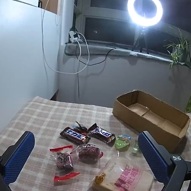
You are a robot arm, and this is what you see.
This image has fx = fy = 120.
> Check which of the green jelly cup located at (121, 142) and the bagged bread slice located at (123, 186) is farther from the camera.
The green jelly cup.
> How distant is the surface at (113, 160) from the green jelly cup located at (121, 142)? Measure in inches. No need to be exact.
4 in.
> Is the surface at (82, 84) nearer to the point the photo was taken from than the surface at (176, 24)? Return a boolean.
True
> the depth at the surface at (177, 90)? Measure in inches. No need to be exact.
33 in.
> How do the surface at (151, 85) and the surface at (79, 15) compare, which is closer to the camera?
The surface at (151, 85).
